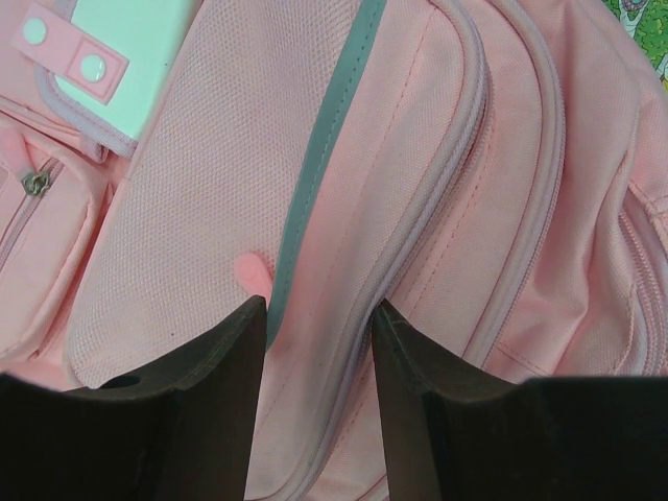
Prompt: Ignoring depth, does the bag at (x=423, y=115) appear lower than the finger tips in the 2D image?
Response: no

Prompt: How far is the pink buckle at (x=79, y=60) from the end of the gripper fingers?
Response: roughly 16.9cm

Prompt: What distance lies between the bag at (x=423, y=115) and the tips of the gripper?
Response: roughly 7.4cm

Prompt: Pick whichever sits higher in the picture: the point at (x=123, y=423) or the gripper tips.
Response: the gripper tips

